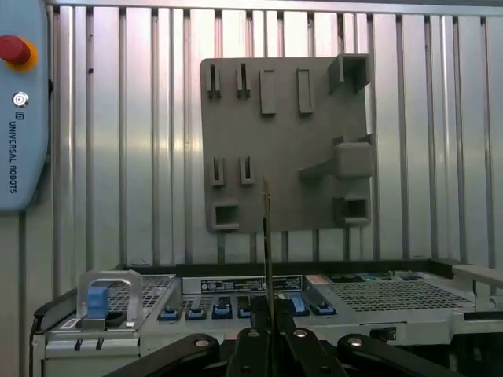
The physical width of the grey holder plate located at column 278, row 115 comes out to 0.20 m.
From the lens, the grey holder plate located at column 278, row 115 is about 0.38 m away.
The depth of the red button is 0.32 m.
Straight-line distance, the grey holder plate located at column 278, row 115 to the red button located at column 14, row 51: 0.29 m.
